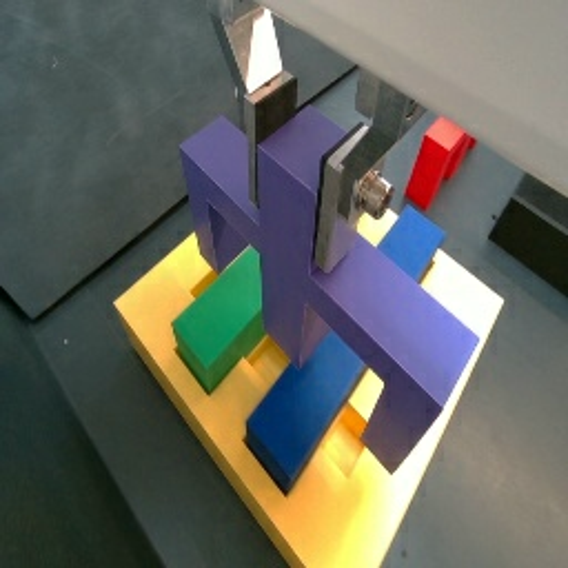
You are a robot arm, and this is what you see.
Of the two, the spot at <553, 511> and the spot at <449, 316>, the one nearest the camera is the spot at <449, 316>.
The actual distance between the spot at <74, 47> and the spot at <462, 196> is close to 44.8 cm.
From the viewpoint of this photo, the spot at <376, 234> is 32.1 cm away.
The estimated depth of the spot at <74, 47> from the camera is 32.5 cm.
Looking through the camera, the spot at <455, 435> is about 29.4 cm away.
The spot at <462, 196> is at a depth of 43.5 cm.
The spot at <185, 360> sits 25.5 cm from the camera.
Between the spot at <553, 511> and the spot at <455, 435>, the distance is 7.8 cm.
